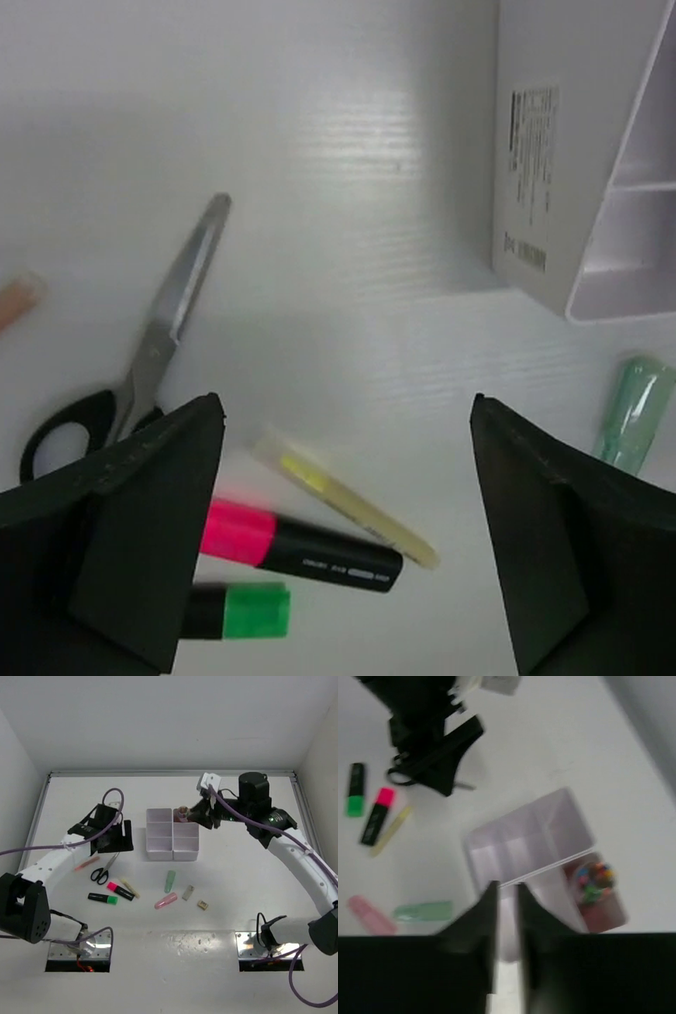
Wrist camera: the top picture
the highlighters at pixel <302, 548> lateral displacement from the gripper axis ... 26 millimetres left.
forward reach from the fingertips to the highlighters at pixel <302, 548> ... 11 millimetres.
